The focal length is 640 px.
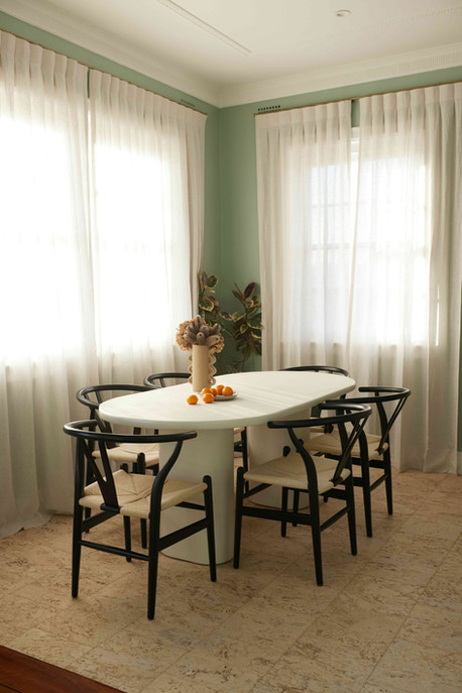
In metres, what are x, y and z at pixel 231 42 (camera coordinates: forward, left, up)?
(4.61, 0.00, 2.18)

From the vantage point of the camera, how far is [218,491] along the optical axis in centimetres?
324

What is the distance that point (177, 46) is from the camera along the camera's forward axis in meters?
4.66

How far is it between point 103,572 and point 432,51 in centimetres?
424

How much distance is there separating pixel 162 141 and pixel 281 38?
115 centimetres

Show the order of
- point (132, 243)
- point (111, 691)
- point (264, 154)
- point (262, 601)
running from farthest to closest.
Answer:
point (264, 154) > point (132, 243) > point (262, 601) > point (111, 691)

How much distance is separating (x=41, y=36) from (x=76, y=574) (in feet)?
10.3

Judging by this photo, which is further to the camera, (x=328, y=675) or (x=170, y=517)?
(x=170, y=517)

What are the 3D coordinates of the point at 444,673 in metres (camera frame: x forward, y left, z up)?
(2.31, -0.77, -1.18)

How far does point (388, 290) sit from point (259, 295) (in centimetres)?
121

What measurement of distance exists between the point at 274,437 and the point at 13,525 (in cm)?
163

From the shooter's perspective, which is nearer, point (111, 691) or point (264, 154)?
point (111, 691)

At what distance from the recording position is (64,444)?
4.04 meters

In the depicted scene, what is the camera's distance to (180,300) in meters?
5.21

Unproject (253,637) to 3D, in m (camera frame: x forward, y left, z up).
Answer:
(2.57, -0.09, -1.16)

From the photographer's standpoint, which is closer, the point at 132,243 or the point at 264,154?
the point at 132,243

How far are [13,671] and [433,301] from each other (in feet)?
12.3

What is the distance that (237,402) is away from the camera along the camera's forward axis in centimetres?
333

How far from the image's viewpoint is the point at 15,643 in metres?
2.54

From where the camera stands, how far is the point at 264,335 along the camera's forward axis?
5.66m

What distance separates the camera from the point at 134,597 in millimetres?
2912

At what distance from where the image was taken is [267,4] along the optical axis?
156 inches

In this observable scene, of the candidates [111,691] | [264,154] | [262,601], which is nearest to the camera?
[111,691]
